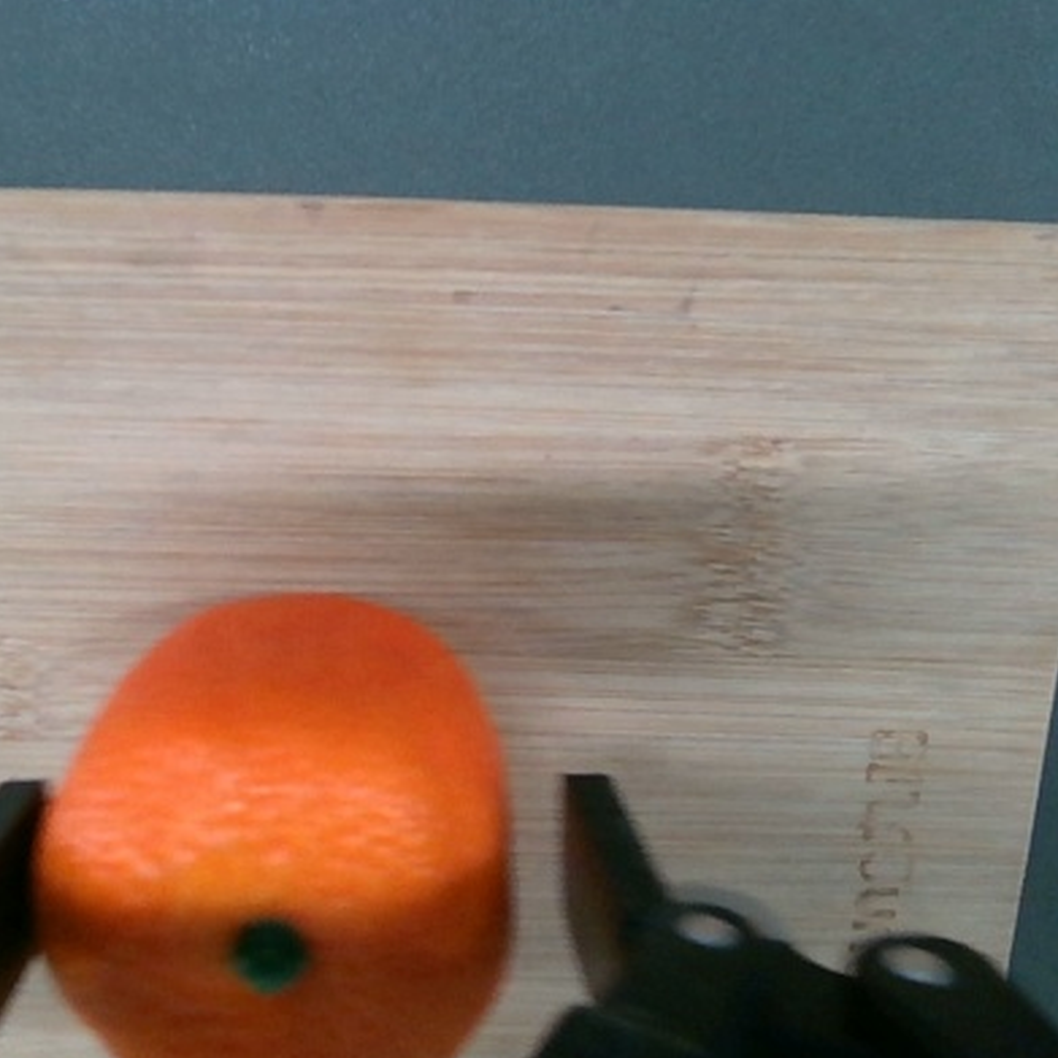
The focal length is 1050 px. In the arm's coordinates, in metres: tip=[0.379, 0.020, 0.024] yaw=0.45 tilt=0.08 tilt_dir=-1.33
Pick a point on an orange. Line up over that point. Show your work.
Orange: at (274, 864)
Going straight down, the gripper lands at: (310, 859)
Error right in the picture ≈ 0.001 m
Error up in the picture ≈ 0.024 m
Picture right, in the arm's axes = (cos(yaw), sin(yaw)) = (cos(0.45), sin(0.45)) = (0.900, 0.435)
Picture up, in the arm's axes = (-sin(yaw), cos(yaw)) = (-0.435, 0.900)
Move = error right × picture right + error up × picture up = 0.001 × (0.900, 0.435) + 0.024 × (-0.435, 0.900) = (-0.010, 0.022) m
Target = tip + move = (0.379, 0.020) + (-0.010, 0.022) = (0.369, 0.042) m
Length of the move = √((-0.010)² + 0.022²) = 0.024 m
Lined up before moving (within 0.02 m)? 0.024 ≥ 0.02, so no
